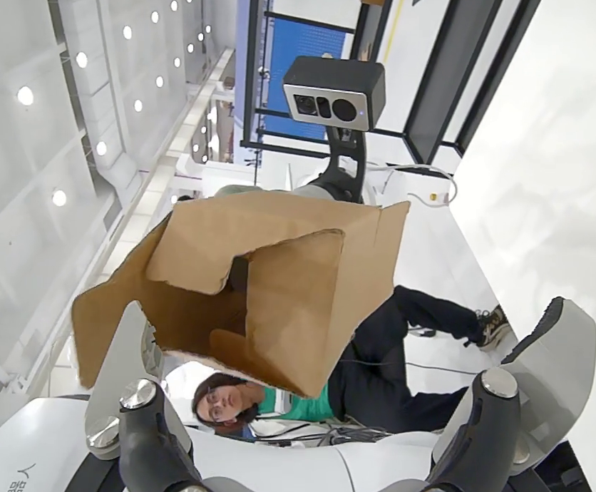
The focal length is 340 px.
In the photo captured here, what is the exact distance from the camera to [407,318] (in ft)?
4.101

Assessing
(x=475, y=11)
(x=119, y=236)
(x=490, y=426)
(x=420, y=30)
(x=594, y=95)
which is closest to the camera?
(x=490, y=426)

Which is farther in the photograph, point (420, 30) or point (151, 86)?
point (151, 86)

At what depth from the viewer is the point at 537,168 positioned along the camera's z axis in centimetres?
39.0

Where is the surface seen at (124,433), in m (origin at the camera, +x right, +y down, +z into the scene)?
(-0.039, 0.042, 0.074)

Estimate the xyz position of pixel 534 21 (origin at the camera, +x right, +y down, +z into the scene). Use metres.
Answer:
(0.298, -0.290, 0.422)

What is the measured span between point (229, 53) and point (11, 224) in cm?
445.5

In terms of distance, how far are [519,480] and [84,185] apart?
5052 mm

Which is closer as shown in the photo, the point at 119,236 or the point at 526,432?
the point at 526,432

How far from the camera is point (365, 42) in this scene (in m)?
1.241

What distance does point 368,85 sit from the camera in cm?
24.2

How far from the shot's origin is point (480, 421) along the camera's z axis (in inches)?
2.43

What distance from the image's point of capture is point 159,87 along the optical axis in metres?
5.410

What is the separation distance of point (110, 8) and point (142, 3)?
0.667 metres

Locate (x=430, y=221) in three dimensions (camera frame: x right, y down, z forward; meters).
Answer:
(0.780, -0.139, 2.084)

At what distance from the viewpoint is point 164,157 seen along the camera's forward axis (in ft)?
17.914

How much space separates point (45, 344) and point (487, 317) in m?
4.397

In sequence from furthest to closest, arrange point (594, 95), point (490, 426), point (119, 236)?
1. point (119, 236)
2. point (594, 95)
3. point (490, 426)

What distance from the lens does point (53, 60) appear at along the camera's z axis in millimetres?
3754

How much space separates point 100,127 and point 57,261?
168.0 cm

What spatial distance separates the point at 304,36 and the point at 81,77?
2506 mm

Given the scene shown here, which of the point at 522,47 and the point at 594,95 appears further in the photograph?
the point at 522,47

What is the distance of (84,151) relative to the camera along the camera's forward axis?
4345 mm
